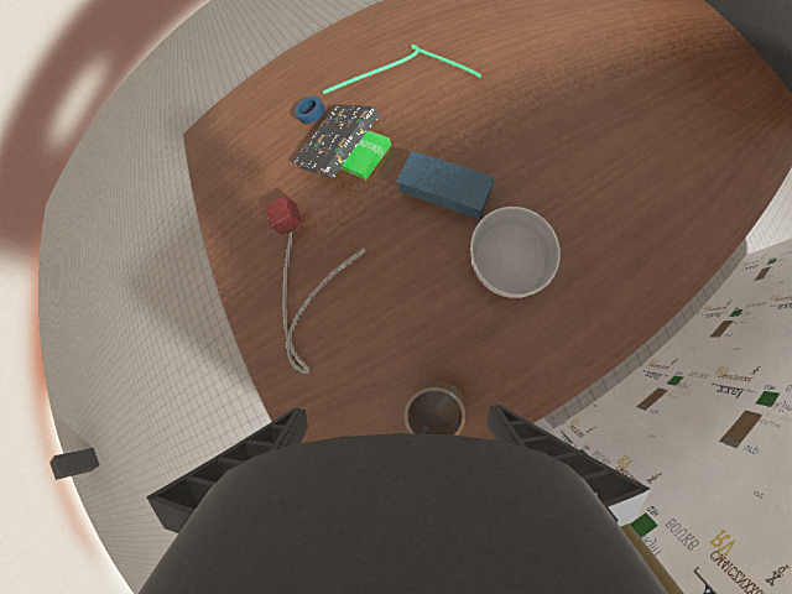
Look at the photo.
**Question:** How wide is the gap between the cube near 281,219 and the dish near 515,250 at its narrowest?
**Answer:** approximately 23.4 cm

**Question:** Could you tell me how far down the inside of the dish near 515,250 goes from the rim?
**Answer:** approximately 3.9 cm

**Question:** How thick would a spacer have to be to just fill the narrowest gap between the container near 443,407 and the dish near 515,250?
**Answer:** approximately 11.4 cm

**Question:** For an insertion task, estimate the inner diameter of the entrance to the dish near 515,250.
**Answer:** approximately 9.6 cm

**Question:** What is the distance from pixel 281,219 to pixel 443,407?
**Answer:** approximately 31.7 cm

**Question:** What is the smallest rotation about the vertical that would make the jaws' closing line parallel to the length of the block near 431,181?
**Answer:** approximately 25°

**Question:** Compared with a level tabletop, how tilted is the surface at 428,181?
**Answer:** approximately 0°

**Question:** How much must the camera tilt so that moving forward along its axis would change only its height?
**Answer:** approximately 14°

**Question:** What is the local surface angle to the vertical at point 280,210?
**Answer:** approximately 89°

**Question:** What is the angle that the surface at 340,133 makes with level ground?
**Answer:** approximately 18°

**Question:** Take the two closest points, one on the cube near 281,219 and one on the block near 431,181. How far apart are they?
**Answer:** approximately 14.6 cm

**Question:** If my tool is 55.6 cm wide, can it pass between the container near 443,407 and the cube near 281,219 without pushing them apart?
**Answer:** no

